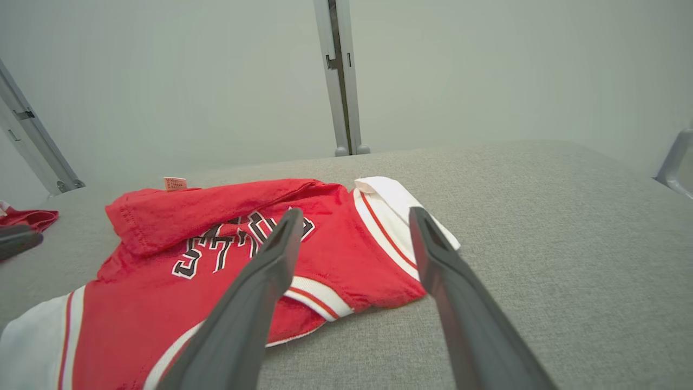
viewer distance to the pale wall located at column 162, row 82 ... 30.1 in
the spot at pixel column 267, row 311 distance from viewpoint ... 2.9 in
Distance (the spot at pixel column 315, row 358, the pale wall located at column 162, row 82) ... 35.3 in
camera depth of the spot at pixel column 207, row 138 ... 33.5 in
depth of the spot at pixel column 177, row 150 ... 34.6 in
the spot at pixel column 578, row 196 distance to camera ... 11.8 in
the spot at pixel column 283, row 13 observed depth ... 26.2 in
